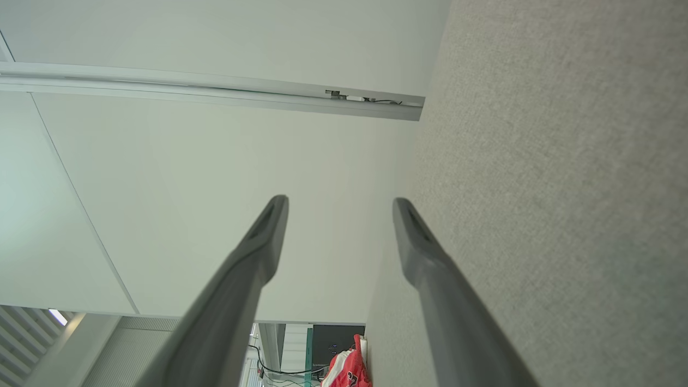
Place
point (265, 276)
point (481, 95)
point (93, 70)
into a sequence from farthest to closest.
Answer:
point (93, 70)
point (481, 95)
point (265, 276)

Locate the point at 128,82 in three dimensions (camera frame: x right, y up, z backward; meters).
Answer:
(-0.520, 0.268, -0.619)

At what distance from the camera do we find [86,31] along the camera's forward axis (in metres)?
0.542

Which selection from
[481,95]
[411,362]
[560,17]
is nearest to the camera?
[560,17]

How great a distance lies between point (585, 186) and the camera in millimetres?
131

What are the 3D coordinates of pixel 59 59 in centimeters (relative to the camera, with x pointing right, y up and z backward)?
(-65.8, 31.1, -57.0)

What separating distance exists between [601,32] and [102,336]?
175.24 inches

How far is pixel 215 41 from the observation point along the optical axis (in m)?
0.572

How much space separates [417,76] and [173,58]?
565 mm

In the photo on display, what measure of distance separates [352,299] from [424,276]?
1152 millimetres

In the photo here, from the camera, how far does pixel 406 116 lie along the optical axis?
2.274 feet

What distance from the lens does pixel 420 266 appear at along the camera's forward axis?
7.7cm

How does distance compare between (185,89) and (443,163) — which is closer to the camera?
(443,163)

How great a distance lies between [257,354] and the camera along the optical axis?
1.608 meters

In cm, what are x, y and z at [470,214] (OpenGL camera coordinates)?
(10.7, -1.8, -22.5)

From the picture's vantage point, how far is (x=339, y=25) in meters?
0.564

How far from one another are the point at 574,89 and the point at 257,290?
18.3cm

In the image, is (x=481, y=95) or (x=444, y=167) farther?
(x=444, y=167)

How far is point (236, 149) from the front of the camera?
72.8 centimetres

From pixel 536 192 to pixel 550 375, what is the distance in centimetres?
10.4

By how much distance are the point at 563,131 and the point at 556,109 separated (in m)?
0.014

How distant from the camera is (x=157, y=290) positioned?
106.0 centimetres

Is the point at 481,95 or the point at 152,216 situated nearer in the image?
the point at 481,95
